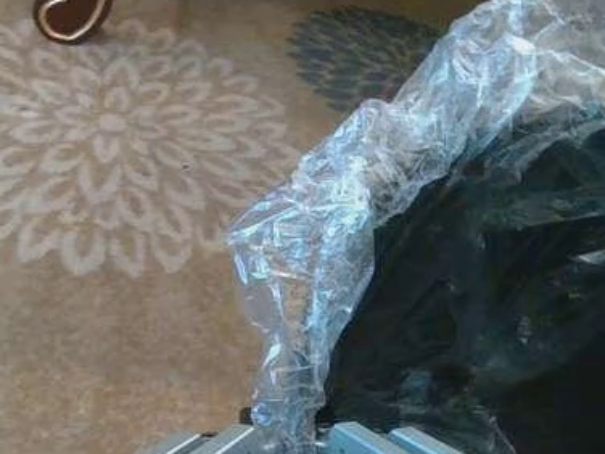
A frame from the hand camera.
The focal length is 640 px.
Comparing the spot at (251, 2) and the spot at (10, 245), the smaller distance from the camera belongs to the spot at (10, 245).
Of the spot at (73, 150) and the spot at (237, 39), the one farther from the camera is the spot at (237, 39).
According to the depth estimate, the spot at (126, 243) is 61 centimetres from the camera.
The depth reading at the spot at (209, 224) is 66 centimetres.
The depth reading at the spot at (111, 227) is 62 centimetres.
